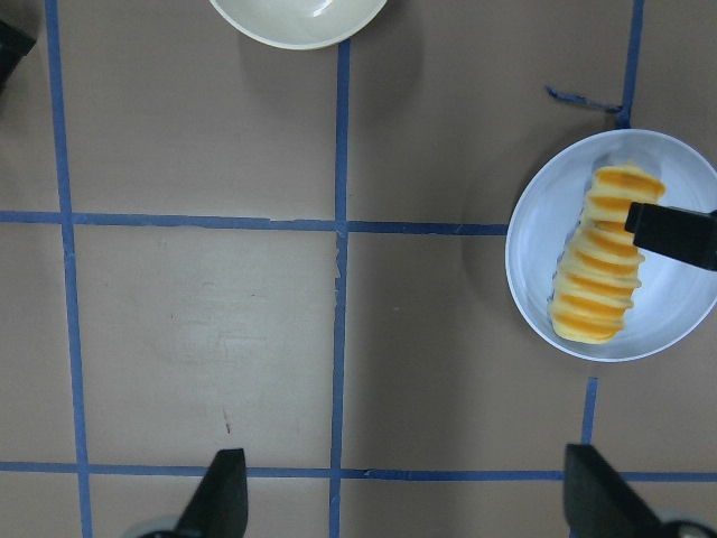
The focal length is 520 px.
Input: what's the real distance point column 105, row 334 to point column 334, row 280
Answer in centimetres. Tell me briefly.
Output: Measured in 3D, the distance from point column 105, row 334 to point column 334, row 280 is 21.3 cm.
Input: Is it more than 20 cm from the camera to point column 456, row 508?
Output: yes
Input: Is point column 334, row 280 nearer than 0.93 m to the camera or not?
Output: yes
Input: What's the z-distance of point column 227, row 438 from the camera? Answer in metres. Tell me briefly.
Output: From the lens, point column 227, row 438 is about 0.492 m away.
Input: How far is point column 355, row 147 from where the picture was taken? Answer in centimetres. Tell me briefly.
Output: The camera is separated from point column 355, row 147 by 44.7 cm.
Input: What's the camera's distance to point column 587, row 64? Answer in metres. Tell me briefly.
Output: Seen from the camera, point column 587, row 64 lies at a depth of 0.439 m.
